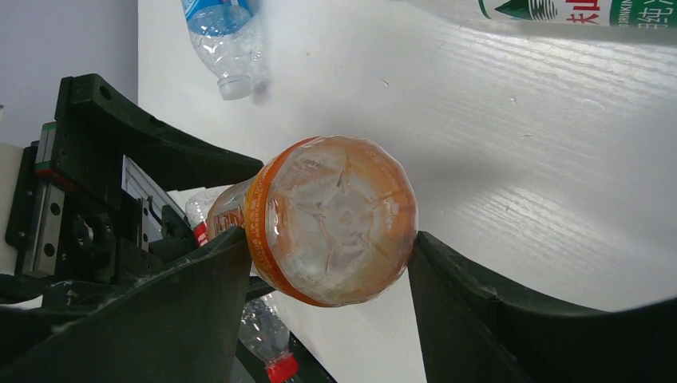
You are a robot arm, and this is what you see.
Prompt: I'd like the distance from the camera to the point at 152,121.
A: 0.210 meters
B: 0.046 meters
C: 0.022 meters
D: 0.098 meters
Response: A

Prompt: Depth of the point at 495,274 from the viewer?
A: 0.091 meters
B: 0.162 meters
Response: A

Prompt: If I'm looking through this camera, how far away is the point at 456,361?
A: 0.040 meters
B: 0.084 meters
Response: B

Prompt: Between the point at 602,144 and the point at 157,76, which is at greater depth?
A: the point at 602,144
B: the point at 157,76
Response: B

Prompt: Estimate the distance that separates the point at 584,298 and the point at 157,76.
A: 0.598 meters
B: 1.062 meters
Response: A

